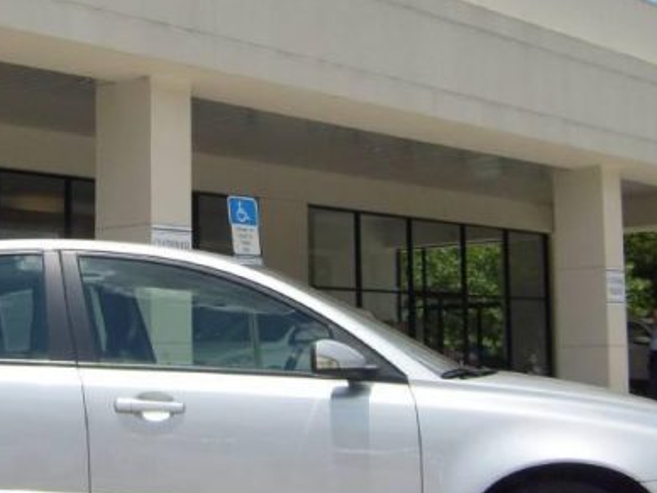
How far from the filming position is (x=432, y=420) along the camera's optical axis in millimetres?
5225

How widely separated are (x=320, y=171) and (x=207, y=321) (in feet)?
56.9

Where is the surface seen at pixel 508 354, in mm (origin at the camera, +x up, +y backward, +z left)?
(-2225, -27983, -3697)

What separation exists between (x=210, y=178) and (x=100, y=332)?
50.6 ft

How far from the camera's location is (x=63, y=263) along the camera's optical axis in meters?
5.48

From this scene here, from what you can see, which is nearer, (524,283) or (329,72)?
(329,72)

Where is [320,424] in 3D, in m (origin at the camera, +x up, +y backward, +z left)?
(-0.69, -5.18, 0.03)

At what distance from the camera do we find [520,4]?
62.3 ft

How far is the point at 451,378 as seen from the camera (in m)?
5.46

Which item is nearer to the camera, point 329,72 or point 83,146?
point 329,72

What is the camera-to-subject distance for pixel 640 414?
18.0ft

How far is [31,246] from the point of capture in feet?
18.1

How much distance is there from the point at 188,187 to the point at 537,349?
16.7 metres

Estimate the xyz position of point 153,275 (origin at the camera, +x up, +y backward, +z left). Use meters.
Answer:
(-0.12, -5.56, 0.74)

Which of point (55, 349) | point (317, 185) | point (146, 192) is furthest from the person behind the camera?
point (317, 185)

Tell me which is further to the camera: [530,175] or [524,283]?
[524,283]

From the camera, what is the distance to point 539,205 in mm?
27793

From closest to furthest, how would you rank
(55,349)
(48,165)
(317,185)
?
(55,349)
(48,165)
(317,185)

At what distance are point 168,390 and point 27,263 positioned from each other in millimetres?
857

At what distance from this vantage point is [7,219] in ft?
58.9

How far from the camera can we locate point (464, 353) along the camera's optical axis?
2684cm

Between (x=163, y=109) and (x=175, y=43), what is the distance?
75 cm

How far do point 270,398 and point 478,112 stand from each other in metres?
11.7
